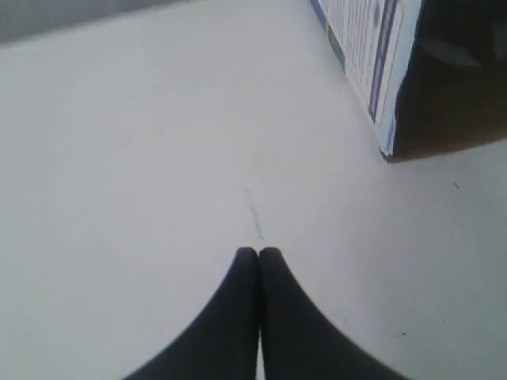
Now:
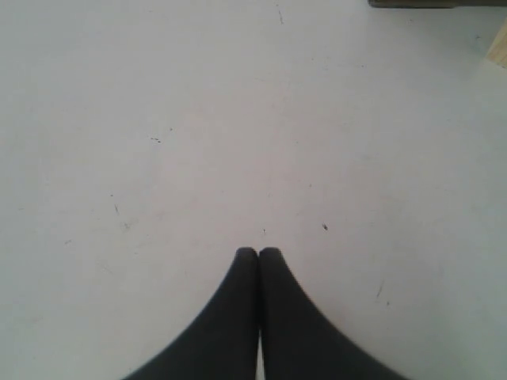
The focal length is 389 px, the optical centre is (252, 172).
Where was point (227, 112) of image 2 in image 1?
out of view
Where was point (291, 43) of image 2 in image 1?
hidden
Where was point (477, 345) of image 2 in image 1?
out of view
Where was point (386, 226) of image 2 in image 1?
out of view
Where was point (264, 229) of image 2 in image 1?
out of view
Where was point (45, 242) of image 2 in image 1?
out of view
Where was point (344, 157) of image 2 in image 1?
out of view
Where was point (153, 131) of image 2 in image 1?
out of view
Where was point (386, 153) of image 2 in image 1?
out of view
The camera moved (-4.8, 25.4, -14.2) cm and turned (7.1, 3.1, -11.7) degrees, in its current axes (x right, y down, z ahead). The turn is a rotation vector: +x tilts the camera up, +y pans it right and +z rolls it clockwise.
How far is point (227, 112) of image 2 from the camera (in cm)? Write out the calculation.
Same point in image 1: out of view, so can't triangulate
Estimated depth ≈ 32.0 cm
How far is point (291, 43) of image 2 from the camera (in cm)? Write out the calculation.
Same point in image 1: hidden, so can't triangulate
Estimated depth ≈ 39.8 cm
